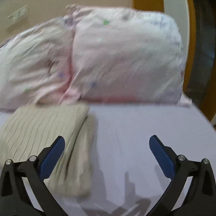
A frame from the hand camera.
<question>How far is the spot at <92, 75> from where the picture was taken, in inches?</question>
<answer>11.0 inches from the camera.</answer>
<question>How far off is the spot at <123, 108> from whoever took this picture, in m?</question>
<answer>The spot at <123, 108> sits about 0.323 metres away.</answer>
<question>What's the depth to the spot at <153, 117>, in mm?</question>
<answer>The spot at <153, 117> sits about 285 millimetres away.</answer>
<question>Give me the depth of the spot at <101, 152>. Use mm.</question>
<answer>Depth: 196 millimetres.</answer>
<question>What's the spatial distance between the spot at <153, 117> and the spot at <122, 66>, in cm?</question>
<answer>Straight line: 17.2 centimetres.</answer>
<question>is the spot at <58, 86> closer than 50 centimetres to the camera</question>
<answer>Yes.</answer>
